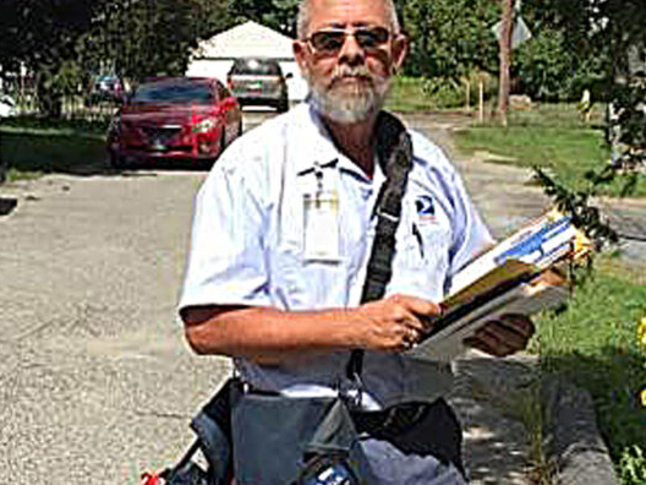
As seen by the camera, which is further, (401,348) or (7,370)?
(7,370)

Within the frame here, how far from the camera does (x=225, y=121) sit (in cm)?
2752

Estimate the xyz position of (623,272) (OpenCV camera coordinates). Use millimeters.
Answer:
(2624, 262, 14415)

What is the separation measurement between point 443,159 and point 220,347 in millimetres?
665

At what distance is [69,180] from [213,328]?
20.8 metres

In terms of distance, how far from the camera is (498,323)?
11.3 ft

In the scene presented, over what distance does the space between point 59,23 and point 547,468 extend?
21957 millimetres

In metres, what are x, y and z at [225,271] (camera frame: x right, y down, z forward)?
(-0.19, 0.06, 3.24)

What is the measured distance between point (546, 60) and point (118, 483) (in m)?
3.56

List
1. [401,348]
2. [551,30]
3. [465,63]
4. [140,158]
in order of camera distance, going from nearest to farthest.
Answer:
[401,348]
[551,30]
[140,158]
[465,63]

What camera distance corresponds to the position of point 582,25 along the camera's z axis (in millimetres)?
6465

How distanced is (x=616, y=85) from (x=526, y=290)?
2.93m

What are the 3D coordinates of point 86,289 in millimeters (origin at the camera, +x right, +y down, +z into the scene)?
(-1806, 359, 12690)

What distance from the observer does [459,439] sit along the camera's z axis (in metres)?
3.58

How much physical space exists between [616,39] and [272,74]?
4782cm

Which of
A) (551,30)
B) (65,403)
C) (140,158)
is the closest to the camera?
(551,30)

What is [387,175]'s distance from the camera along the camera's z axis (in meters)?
3.40

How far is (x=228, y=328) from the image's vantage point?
3.27 meters

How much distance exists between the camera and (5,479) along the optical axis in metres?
7.11

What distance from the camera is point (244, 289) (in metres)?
3.25

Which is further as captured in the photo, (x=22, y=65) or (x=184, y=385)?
(x=22, y=65)

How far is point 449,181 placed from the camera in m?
3.55

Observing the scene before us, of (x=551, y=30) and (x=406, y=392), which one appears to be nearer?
(x=406, y=392)
